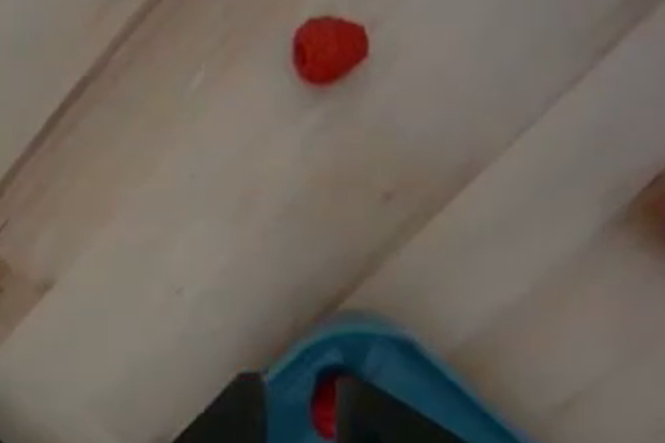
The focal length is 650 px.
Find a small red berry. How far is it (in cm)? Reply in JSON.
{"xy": [331, 41], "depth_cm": 22.7}
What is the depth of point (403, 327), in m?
0.264
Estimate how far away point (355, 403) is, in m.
0.094
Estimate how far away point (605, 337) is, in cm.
25.4
